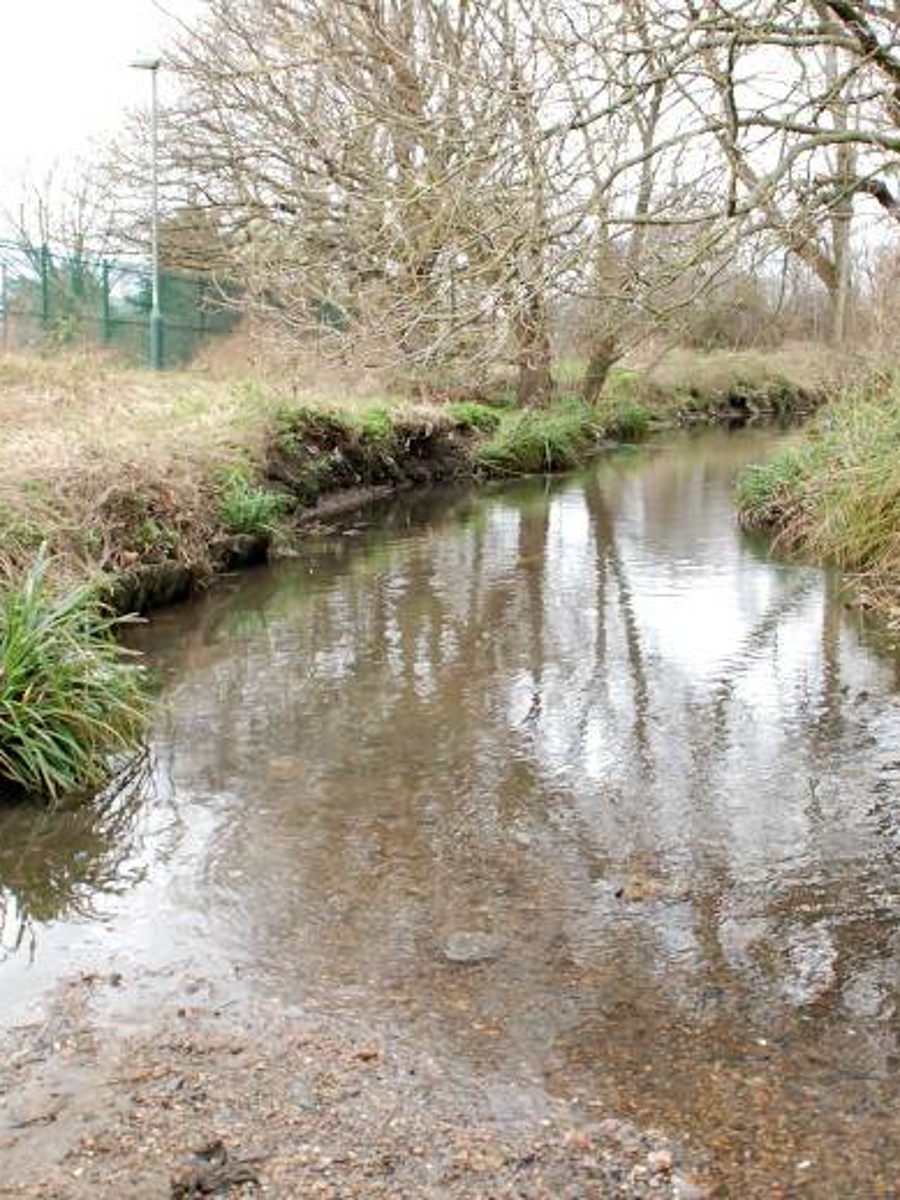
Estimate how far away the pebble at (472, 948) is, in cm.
393.9
